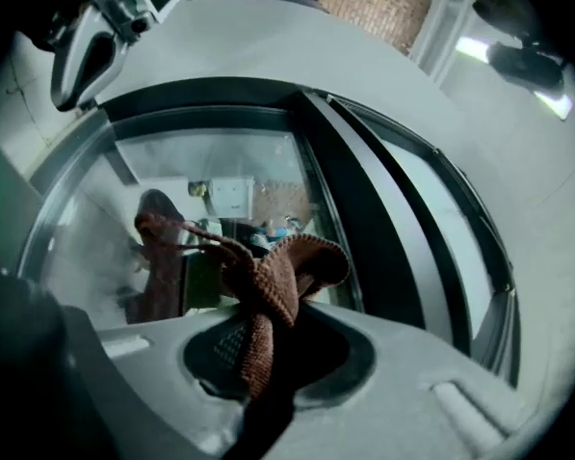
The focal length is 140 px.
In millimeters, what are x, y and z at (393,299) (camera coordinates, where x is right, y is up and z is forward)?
(112, -74, 128)

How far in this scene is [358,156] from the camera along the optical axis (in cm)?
18.3

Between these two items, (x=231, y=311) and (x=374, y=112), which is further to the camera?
(x=374, y=112)

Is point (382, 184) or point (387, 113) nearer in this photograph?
point (382, 184)

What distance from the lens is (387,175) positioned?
17.5cm

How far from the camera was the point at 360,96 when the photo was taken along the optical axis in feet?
1.26

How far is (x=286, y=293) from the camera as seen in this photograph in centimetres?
8.7

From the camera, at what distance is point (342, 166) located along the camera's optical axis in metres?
0.21

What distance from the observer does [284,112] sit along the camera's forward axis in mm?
411

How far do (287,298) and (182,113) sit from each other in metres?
0.62

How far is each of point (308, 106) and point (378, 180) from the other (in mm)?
303

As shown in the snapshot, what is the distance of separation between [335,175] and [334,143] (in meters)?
0.06

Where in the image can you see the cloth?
(277, 273)

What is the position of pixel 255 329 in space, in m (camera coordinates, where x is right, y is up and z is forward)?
(-0.019, -0.061, 0.079)

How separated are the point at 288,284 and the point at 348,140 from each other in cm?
23.4

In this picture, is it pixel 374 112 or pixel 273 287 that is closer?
pixel 273 287

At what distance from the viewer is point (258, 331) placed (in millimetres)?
79

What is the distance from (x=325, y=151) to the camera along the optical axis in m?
0.26

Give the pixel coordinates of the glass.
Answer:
[225, 171]
